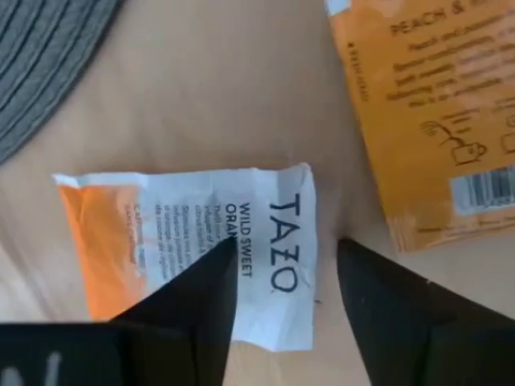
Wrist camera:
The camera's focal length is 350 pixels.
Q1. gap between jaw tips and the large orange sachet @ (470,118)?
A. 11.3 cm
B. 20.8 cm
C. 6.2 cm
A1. C

